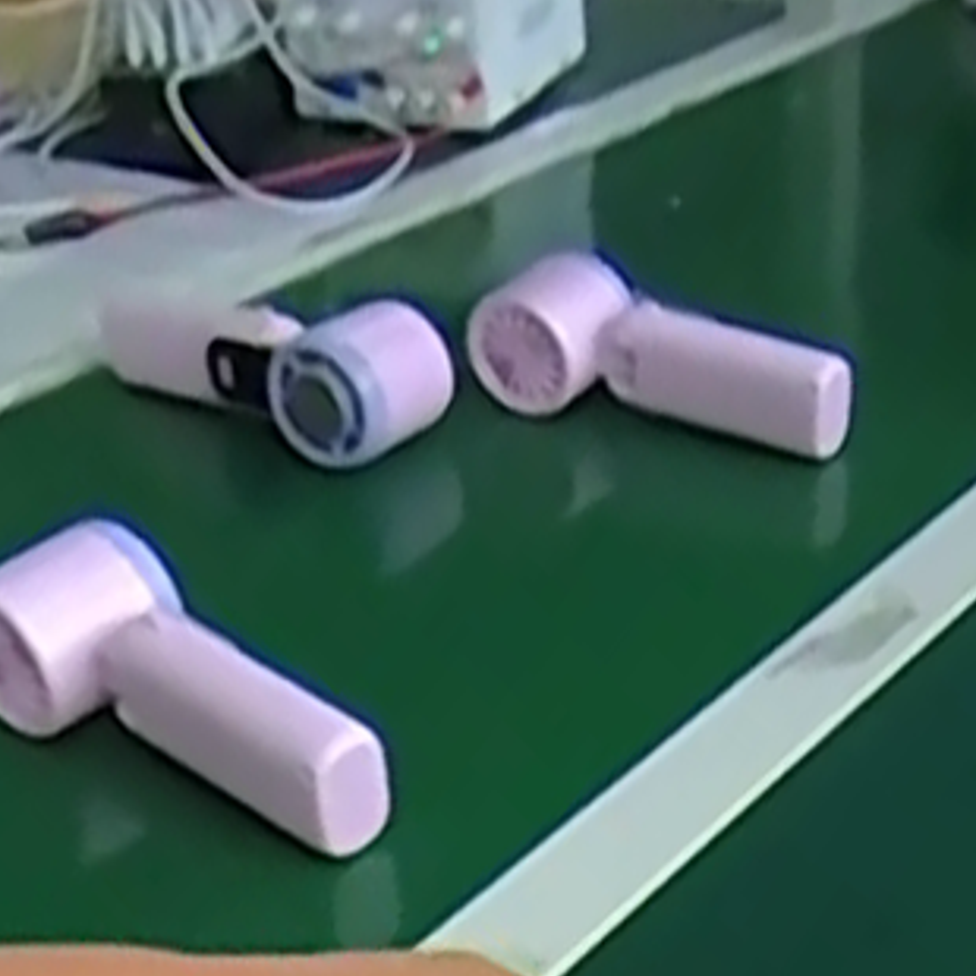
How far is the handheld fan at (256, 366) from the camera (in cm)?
85.6
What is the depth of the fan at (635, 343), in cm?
86.1
